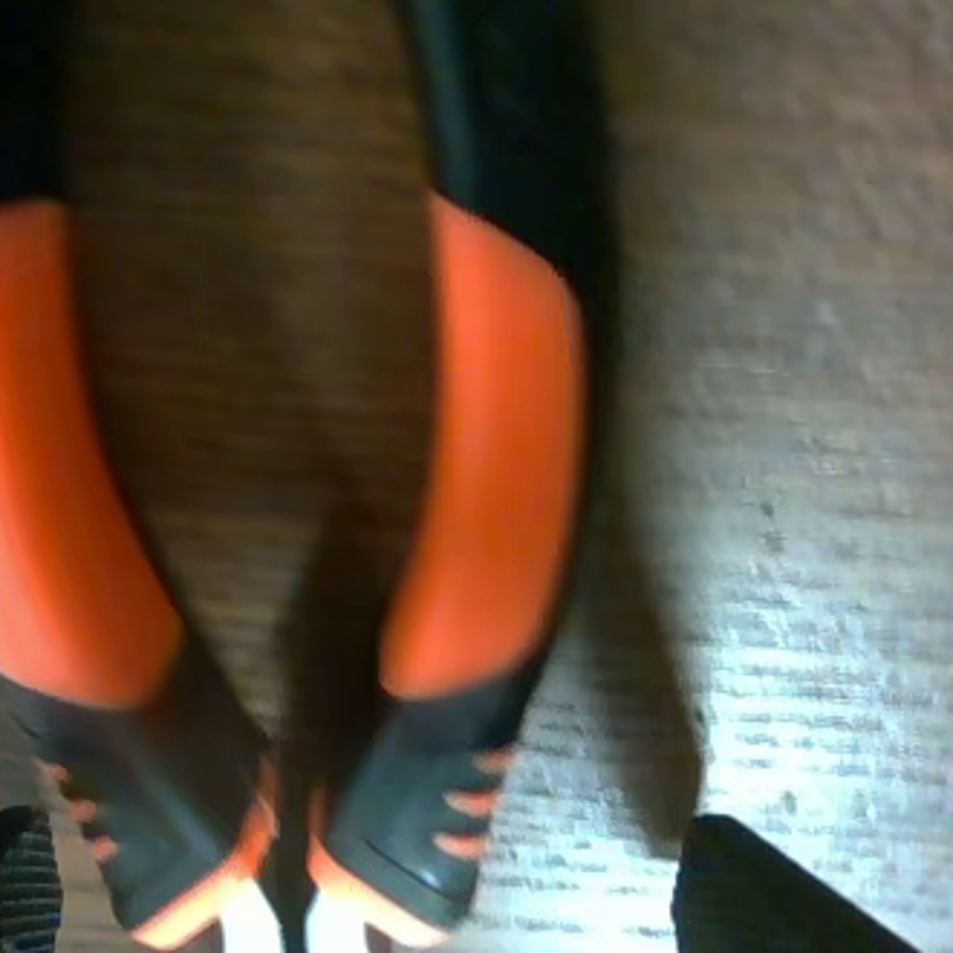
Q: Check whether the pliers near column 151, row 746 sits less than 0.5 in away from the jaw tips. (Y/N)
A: N.
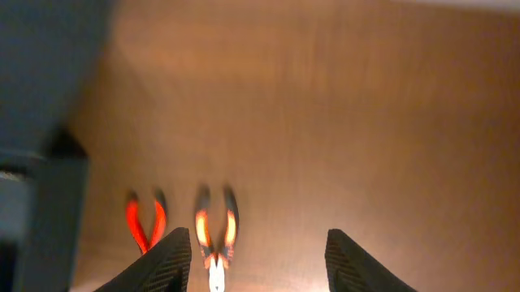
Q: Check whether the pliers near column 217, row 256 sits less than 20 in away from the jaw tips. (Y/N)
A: Y.
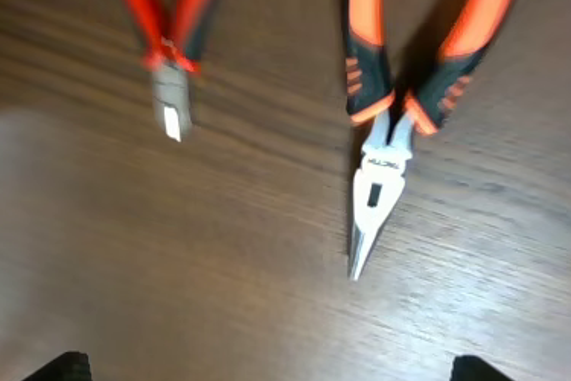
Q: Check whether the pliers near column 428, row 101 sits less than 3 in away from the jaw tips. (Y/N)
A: N.
